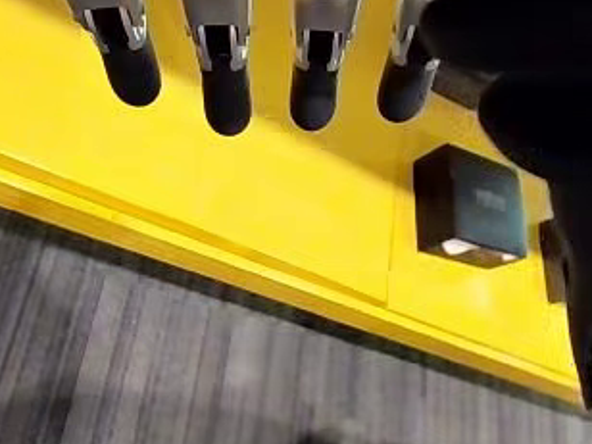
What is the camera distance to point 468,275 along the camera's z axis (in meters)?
0.578

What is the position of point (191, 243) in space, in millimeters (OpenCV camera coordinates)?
(-83, 17, 459)

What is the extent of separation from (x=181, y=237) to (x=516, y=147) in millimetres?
408

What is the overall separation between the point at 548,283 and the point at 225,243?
385 millimetres

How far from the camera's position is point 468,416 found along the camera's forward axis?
0.804m

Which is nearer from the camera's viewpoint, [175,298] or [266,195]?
[266,195]

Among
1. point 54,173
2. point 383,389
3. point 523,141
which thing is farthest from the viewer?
point 383,389

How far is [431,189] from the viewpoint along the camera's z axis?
57.4 cm

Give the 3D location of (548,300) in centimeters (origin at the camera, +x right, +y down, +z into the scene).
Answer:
(28.1, 8.9, 62.8)

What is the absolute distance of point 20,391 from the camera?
1.778 ft

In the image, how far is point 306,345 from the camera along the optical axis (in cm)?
70.2

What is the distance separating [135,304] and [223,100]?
1.560 ft

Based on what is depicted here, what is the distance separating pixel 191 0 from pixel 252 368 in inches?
22.34

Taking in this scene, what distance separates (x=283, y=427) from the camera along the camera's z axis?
0.660m

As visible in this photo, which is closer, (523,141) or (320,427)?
(523,141)

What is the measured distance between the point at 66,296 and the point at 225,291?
166 millimetres

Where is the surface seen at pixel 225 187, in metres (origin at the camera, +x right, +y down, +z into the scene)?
(-0.058, -0.027, 0.467)

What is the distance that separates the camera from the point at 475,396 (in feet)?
2.702

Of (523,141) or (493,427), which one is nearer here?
(523,141)

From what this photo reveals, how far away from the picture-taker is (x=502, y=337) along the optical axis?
58.1cm

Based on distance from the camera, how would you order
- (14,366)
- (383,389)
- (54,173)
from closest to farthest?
(54,173) < (14,366) < (383,389)

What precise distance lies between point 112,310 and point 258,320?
0.164 meters

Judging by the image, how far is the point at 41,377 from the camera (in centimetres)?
55.3
